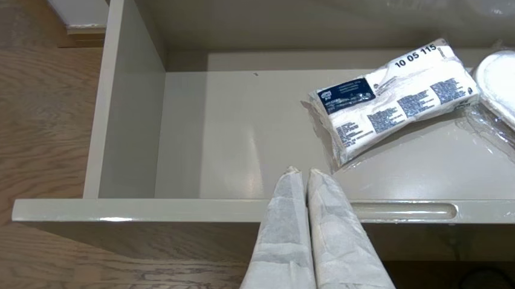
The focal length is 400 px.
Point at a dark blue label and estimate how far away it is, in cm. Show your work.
Pixel: (346, 96)
Edge pixels: (323, 103), (370, 86)
Size in the image = sqrt((370 - 323)^2 + (103 - 86)^2) = 50 px
Real size: about 6.8 cm
Depth = focal length * real size / size in the image = 400 * 6.8 / 50 = 54.4 cm
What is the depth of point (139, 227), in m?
0.338
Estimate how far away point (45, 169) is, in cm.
98.4
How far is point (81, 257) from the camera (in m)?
0.913
